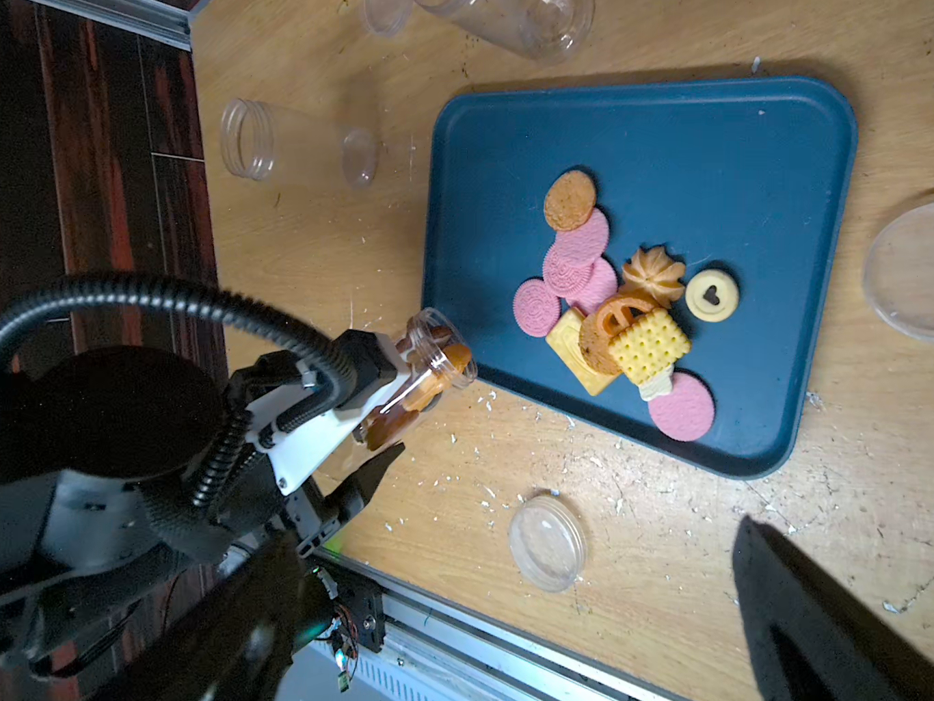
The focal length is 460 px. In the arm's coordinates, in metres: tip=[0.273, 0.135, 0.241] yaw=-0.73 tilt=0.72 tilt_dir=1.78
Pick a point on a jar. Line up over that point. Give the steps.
Jar: pixel (427, 368)
Where the gripper would land: (732, 361)
Error right in the picture ≈ -0.158 m
Error up in the picture ≈ -0.008 m
Picture right, in the arm's axes = (cos(yaw), sin(yaw)) = (cos(-0.73), sin(-0.73)) = (0.745, -0.667)
Picture up, in the arm's axes = (-sin(yaw), cos(yaw)) = (0.667, 0.745)
Move = error right × picture right + error up × picture up = -0.158 × (0.745, -0.667) + (-0.008) × (0.667, 0.745) = (-0.123, 0.099) m
Target = tip + move = (0.273, 0.135) + (-0.123, 0.099) = (0.150, 0.234) m
Length of the move = √((-0.123)² + 0.099²) = 0.158 m
Lined up before the move (within 0.02 m)? 0.158 ≥ 0.02, so no
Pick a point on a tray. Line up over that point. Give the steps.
Tray: pixel (735, 170)
Where the gripper would land: (732, 361)
Error right in the picture ≈ -0.001 m
Error up in the picture ≈ 0.108 m
Picture right, in the arm's axes = (cos(yaw), sin(yaw)) = (cos(-0.73), sin(-0.73)) = (0.745, -0.667)
Picture up, in the arm's axes = (-sin(yaw), cos(yaw)) = (0.667, 0.745)
Move = error right × picture right + error up × picture up = -0.001 × (0.745, -0.667) + 0.108 × (0.667, 0.745) = (0.071, 0.081) m
Target = tip + move = (0.273, 0.135) + (0.071, 0.081) = (0.344, 0.216) m
Length of the move = √(0.071² + 0.081²) = 0.108 m
Lined up before the move (within 0.02 m)? 0.108 ≥ 0.02, so no
